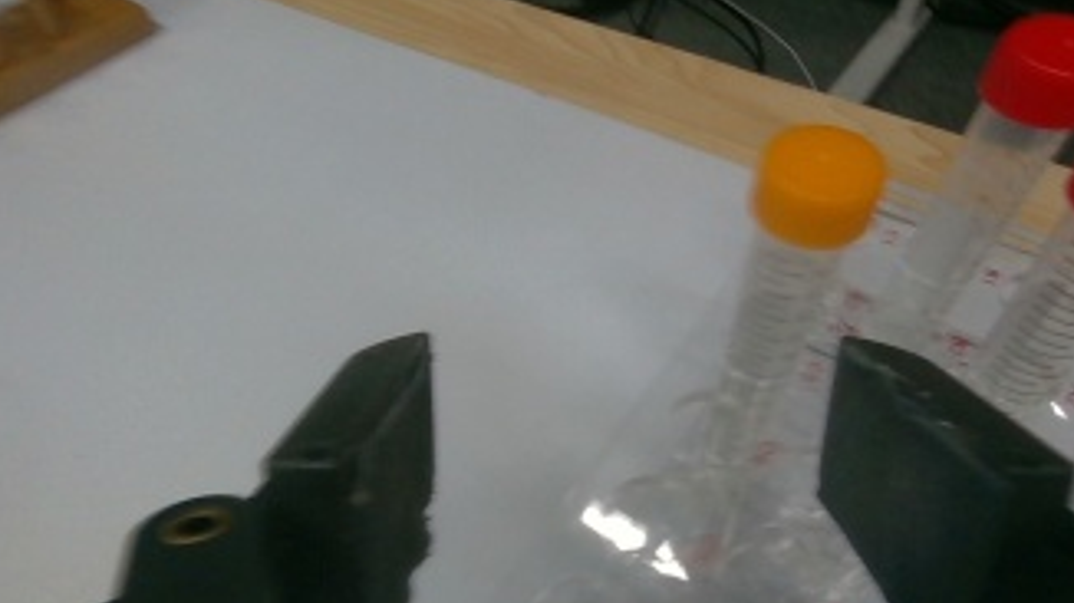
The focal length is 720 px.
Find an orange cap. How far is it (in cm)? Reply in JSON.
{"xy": [818, 182], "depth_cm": 11.6}
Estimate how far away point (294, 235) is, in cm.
28.8
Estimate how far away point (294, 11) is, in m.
0.40
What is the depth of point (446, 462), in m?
0.22
